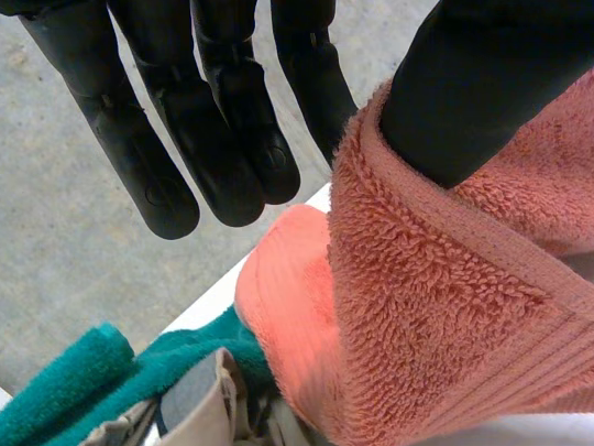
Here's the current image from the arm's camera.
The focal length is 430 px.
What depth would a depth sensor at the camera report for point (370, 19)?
28.4 inches
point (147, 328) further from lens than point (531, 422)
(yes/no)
Yes
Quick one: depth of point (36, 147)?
22.7 inches
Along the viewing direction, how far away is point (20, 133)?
22.3 inches
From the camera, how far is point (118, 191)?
24.2 inches
